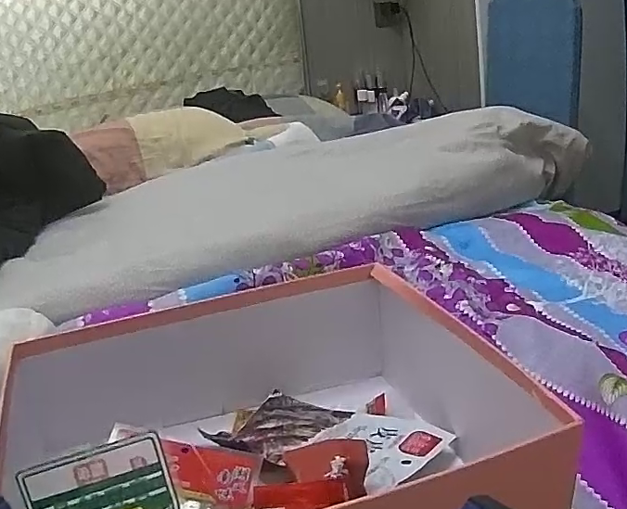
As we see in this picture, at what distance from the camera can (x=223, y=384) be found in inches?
23.72

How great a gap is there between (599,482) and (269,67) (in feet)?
6.341

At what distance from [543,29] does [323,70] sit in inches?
31.11

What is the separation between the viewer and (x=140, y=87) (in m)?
2.013

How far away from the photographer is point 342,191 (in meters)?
0.994

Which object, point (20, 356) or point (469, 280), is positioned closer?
point (20, 356)

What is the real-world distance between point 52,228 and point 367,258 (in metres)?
0.513

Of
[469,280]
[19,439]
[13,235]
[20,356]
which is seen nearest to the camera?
[19,439]

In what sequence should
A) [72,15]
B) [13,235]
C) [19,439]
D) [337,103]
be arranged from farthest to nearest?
[337,103], [72,15], [13,235], [19,439]

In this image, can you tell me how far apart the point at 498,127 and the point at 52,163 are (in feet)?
2.445

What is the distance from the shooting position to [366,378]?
64.1 cm

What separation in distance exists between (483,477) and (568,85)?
1.637 meters

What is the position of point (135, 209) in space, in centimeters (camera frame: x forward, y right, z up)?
(103.1, -27.0, 7.1)

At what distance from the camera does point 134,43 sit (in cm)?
198.2

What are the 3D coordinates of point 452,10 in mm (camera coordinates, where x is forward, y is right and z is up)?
(2080, 451, 782)

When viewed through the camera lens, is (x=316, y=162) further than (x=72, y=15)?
No

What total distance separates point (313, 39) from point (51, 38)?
85.1cm

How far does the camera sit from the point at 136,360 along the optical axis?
1.867ft

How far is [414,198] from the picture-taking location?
997mm

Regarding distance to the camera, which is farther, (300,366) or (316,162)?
(316,162)

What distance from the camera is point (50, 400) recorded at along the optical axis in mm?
551

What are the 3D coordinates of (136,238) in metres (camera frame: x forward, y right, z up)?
(0.906, -0.236, 0.024)

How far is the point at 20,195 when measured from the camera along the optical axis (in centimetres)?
103.3
